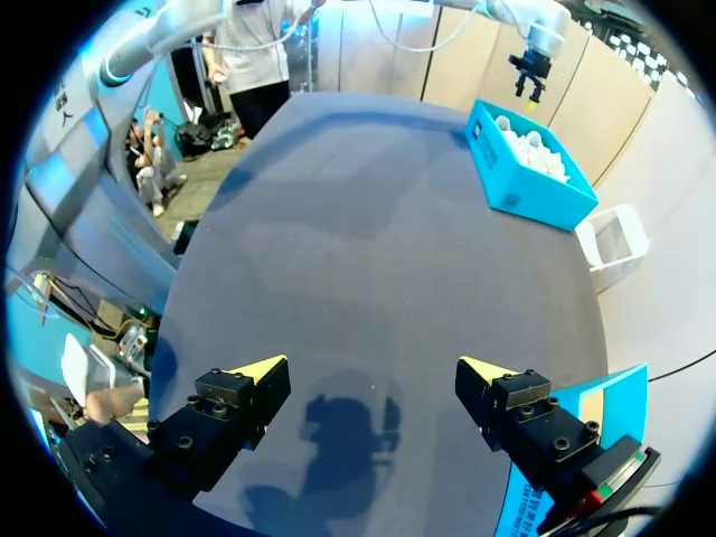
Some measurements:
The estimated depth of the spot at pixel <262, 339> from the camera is 318 millimeters.
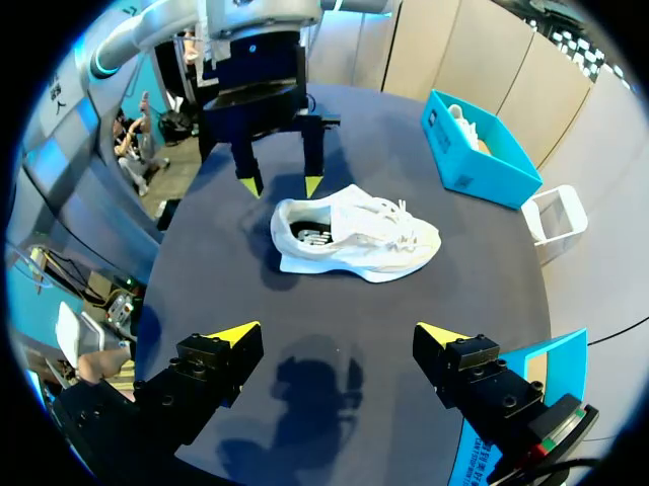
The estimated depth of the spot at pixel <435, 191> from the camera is 474 millimeters.
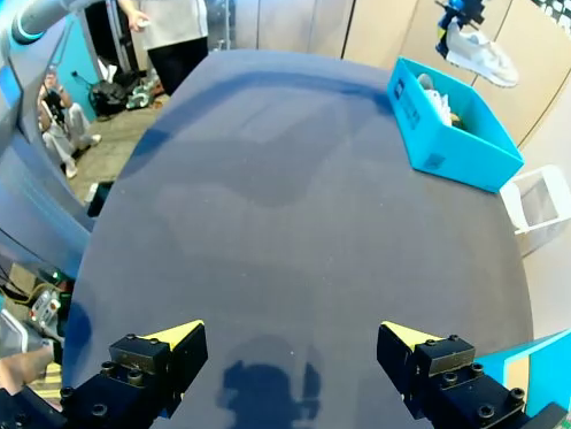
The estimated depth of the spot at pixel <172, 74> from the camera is 1086 millimeters.
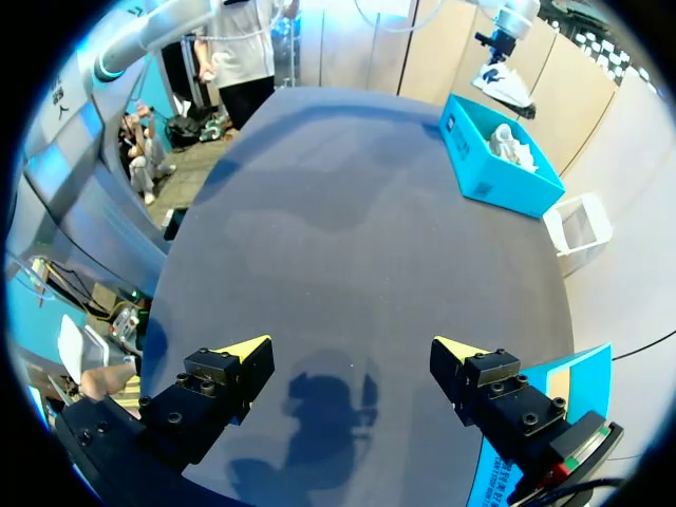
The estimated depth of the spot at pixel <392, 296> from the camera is 358 millimeters.
